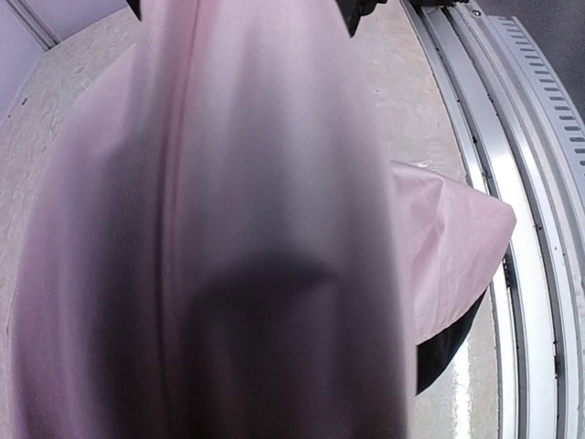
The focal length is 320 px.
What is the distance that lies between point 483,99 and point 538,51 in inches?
4.29

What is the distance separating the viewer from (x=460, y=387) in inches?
5.87

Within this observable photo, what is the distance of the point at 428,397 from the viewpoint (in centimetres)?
15.1

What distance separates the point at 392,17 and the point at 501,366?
32.0 centimetres

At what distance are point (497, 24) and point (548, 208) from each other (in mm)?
210

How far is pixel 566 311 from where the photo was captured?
5.69 inches

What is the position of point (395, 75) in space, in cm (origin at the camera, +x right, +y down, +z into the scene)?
(8.5, -12.1, 24.3)

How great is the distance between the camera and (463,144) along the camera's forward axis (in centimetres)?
20.6

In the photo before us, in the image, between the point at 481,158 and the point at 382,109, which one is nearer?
the point at 481,158

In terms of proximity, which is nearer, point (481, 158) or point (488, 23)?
point (481, 158)

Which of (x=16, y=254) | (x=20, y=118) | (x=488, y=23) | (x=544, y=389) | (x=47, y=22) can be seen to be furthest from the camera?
(x=47, y=22)

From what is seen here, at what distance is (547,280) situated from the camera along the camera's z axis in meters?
0.156

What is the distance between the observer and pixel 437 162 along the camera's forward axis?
20.5 cm

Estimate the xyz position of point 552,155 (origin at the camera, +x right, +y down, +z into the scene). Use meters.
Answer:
(0.192, -0.048, 0.182)

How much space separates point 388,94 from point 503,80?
105mm

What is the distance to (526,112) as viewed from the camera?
0.200 meters

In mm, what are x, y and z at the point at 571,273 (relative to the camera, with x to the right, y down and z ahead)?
(179, 35, 151)

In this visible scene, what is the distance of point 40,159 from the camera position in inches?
12.78

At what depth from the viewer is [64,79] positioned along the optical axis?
401 millimetres

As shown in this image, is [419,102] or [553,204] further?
[419,102]

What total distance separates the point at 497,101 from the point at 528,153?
2.05 inches

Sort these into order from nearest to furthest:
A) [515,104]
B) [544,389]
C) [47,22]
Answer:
1. [544,389]
2. [515,104]
3. [47,22]
